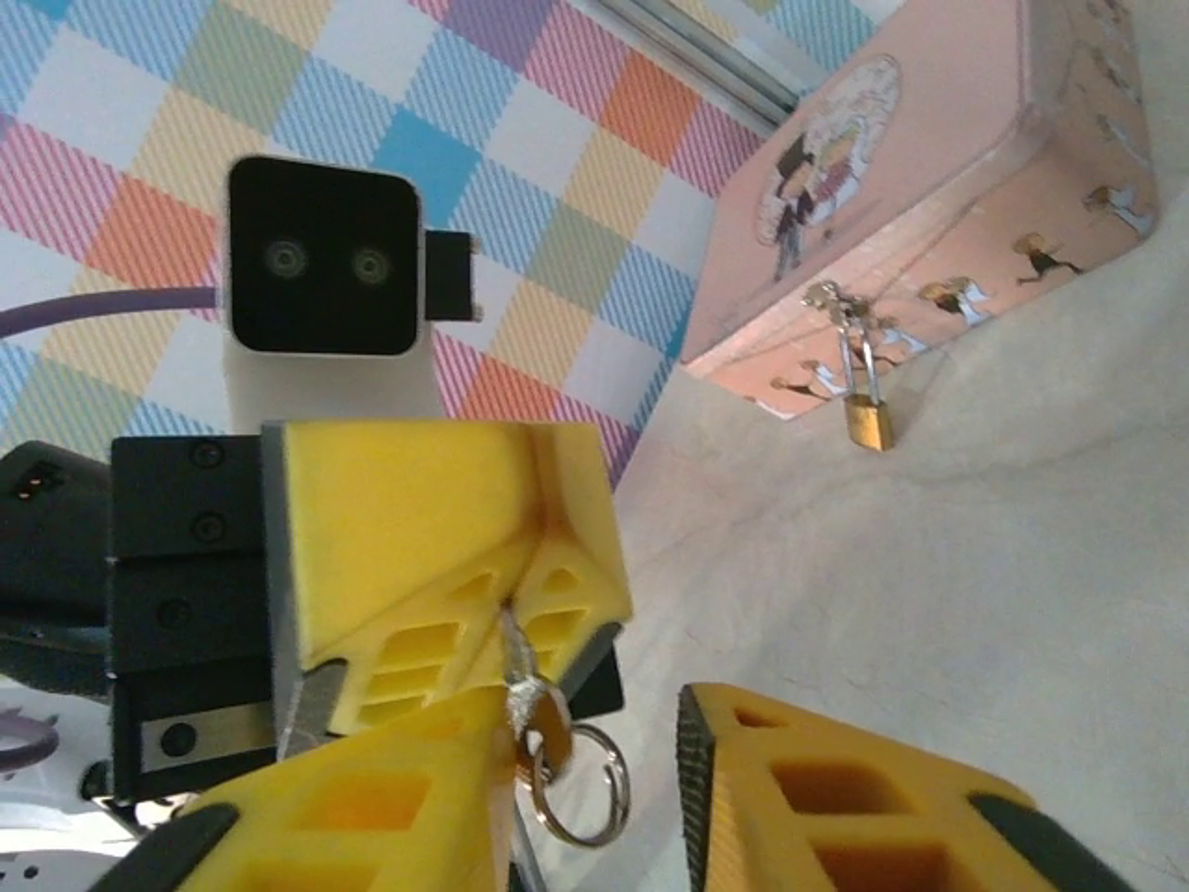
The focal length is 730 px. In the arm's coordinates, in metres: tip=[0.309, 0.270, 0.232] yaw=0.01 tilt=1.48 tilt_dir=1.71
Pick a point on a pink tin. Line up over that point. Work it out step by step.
Pink tin: at (963, 171)
Going straight down, the gripper lands at: (597, 724)
Gap right in the image ≈ 0.085 m
Gap up in the image ≈ 0.256 m
Image right, in the arm's axes = (cos(yaw), sin(yaw)) = (cos(0.01), sin(0.01)) = (1.000, 0.010)
Image up, in the arm's axes = (-sin(yaw), cos(yaw)) = (-0.010, 1.000)
Move = gap right × image right + gap up × image up = 0.085 × (1.000, 0.010) + 0.256 × (-0.010, 1.000) = (0.082, 0.257) m
Target = tip + move = (0.309, 0.270) + (0.082, 0.257) = (0.391, 0.527) m
Distance to move = √(0.082² + 0.257²) = 0.270 m
Already lined up (within 0.02 m)? 0.270 ≥ 0.02, so no
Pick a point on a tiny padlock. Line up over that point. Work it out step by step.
Tiny padlock: at (868, 422)
Going straight down, the gripper lands at: (597, 724)
Gap right in the image ≈ -0.032 m (as if seen from straight overhead; perspective puts the point's pixel right of the landing spot)
Gap up in the image ≈ 0.273 m
Image right, in the arm's axes = (cos(yaw), sin(yaw)) = (cos(0.01), sin(0.01)) = (1.000, 0.010)
Image up, in the arm's axes = (-sin(yaw), cos(yaw)) = (-0.010, 1.000)
Move = gap right × image right + gap up × image up = -0.032 × (1.000, 0.010) + 0.273 × (-0.010, 1.000) = (-0.035, 0.273) m
Target = tip + move = (0.309, 0.270) + (-0.035, 0.273) = (0.274, 0.543) m
Distance to move = √((-0.035)² + 0.273²) = 0.275 m
Already lined up (within 0.02 m)? 0.275 ≥ 0.02, so no
